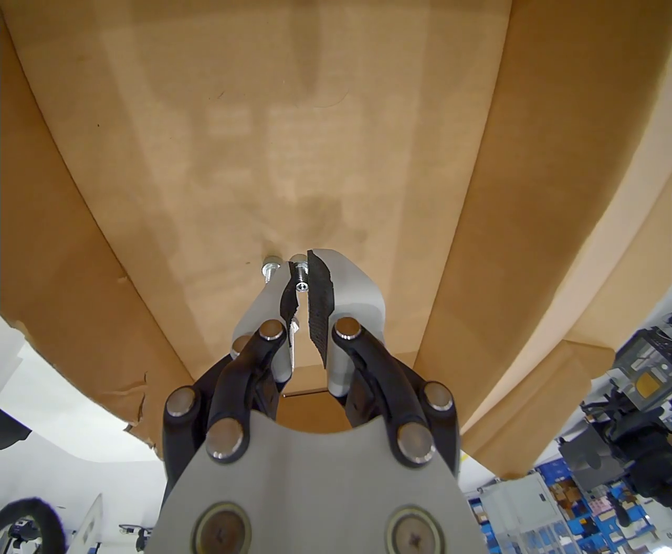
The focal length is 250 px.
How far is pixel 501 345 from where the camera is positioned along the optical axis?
0.446 feet

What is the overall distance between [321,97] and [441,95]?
5.5 centimetres

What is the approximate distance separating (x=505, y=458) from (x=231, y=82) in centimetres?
31.5

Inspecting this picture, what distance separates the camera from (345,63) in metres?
0.101

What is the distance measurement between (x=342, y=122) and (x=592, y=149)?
9.6cm

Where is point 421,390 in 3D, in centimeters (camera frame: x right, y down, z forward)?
(2.9, 3.6, 7.4)

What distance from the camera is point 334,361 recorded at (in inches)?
3.50

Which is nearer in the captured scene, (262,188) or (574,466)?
(262,188)

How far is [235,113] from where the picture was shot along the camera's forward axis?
0.350 ft

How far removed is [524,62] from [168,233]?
18.3cm

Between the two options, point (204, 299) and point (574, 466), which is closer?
point (204, 299)

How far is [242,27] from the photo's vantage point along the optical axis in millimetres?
91

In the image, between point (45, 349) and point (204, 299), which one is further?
point (204, 299)

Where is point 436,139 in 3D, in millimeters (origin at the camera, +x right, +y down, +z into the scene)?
(55, -63, 122)

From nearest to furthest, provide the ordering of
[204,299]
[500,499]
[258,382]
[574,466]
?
[258,382], [204,299], [574,466], [500,499]

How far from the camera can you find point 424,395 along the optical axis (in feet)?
0.234

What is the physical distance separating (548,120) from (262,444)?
0.147 m

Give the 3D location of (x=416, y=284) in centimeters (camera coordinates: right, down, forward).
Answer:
(6.4, 1.2, 17.6)

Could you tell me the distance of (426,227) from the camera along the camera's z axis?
0.150m

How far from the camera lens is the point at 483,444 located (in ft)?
0.661

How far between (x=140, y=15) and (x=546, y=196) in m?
0.172

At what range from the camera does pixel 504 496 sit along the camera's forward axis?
405.6 centimetres

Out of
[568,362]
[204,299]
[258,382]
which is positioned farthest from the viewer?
[568,362]
